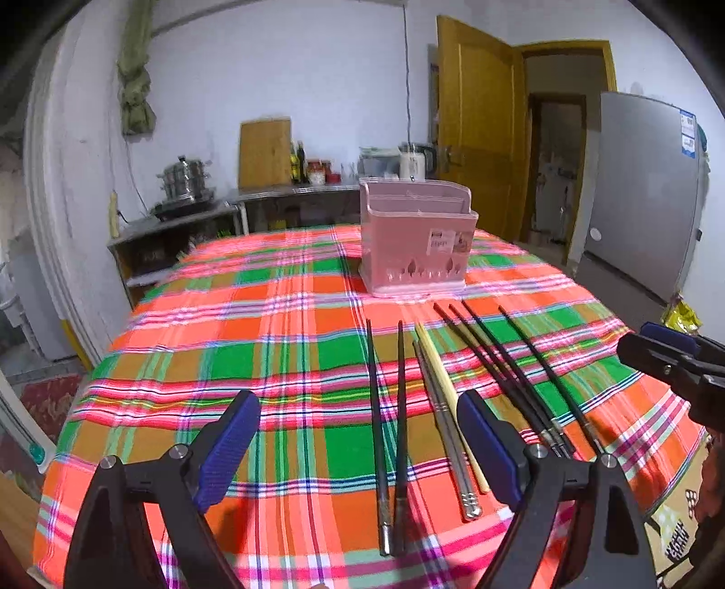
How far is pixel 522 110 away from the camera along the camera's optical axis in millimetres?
1380

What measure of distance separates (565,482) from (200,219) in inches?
55.35

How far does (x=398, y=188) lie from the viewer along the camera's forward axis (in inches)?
14.88

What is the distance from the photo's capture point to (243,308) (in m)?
0.331

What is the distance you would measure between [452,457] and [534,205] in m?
3.832

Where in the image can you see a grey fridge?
[648,190]

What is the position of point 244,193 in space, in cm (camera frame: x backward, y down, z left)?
(-131.9, -67.4, 62.4)

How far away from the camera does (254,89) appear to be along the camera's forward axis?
3.863ft

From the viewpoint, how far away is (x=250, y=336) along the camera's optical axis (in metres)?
0.285

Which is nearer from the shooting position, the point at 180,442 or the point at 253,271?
the point at 180,442

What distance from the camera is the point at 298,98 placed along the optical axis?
1301 mm

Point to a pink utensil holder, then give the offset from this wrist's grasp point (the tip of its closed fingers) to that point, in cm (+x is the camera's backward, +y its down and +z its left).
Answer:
(417, 240), offset (-20.2, -12.9, -7.2)

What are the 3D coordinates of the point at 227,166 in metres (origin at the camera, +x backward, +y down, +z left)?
(-1.389, -0.924, 0.811)

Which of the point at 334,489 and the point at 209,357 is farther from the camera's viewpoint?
the point at 209,357

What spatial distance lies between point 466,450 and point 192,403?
0.744 ft

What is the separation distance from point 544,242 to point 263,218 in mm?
3481

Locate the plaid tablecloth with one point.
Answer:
(227, 317)

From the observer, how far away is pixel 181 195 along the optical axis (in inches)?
43.46

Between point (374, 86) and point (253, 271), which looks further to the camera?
point (374, 86)

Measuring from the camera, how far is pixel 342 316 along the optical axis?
1.047 ft
